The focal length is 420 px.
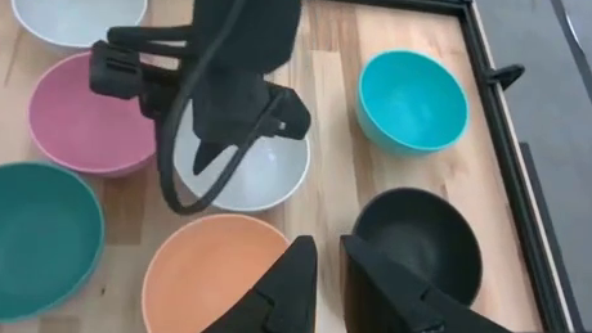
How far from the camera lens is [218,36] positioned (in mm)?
228

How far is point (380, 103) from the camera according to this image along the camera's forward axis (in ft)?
1.93

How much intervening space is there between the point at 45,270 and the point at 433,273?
42.4cm

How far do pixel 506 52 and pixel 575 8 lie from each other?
0.68 m

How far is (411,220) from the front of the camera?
19.93 inches

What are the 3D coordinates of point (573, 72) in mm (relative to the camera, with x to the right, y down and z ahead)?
(1397, -473, 2136)

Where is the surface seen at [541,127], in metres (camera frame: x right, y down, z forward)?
(1.112, -0.174, 1.917)

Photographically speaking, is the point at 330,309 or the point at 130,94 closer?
the point at 130,94

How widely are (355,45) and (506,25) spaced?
1.90 meters

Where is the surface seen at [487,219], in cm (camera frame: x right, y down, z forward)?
(26.2, 7.3, 57.5)

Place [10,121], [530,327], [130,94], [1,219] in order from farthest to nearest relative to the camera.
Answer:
[530,327]
[10,121]
[1,219]
[130,94]

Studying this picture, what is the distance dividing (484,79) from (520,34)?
5.966ft

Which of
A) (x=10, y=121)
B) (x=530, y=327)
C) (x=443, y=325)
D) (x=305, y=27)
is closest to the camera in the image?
(x=443, y=325)

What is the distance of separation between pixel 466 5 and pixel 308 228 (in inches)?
19.91

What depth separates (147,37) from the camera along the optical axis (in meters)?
0.31

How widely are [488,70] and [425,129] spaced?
189 mm

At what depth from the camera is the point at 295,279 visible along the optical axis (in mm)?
78

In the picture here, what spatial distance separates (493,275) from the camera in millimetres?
541

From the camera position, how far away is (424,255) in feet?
1.65

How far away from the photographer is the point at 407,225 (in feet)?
1.67

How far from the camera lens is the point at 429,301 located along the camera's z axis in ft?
0.23

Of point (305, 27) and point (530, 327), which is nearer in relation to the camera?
point (530, 327)
